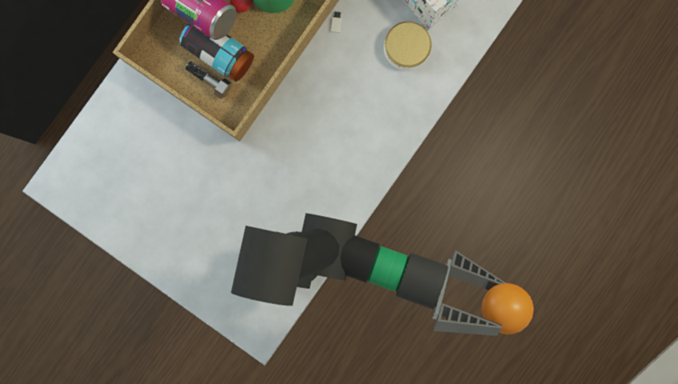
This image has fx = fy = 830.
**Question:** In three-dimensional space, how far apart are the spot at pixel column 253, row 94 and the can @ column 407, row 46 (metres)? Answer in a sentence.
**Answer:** The distance from the spot at pixel column 253, row 94 to the can @ column 407, row 46 is 0.29 m.

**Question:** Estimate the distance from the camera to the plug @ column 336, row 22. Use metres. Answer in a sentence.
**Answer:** The plug @ column 336, row 22 is at a depth of 1.52 m.

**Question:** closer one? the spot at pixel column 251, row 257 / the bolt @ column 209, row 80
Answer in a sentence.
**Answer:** Between the spot at pixel column 251, row 257 and the bolt @ column 209, row 80, the one that comes first in depth is the spot at pixel column 251, row 257.

